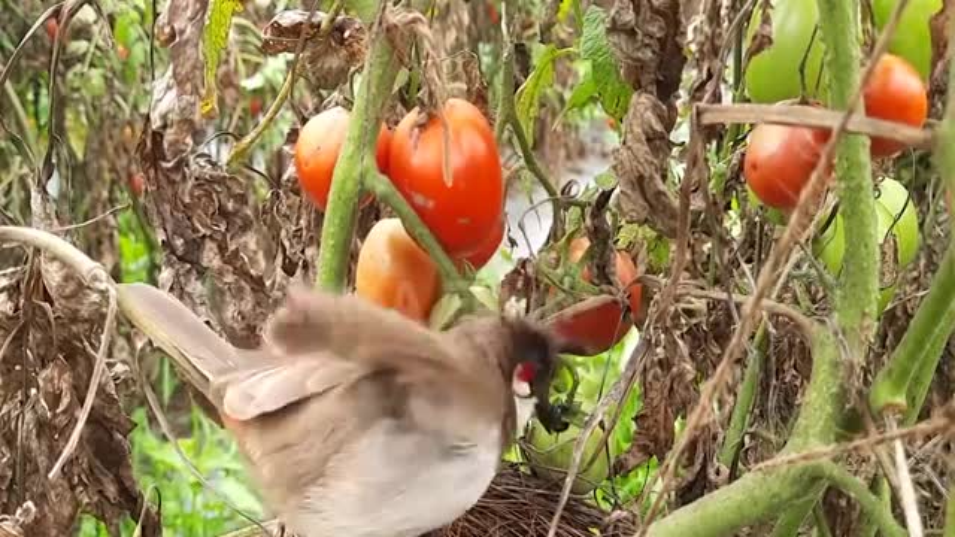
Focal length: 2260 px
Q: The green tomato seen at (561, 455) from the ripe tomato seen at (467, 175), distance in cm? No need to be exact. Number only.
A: 23
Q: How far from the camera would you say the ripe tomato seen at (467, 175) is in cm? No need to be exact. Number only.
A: 100
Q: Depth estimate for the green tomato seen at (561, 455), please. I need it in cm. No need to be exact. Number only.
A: 119
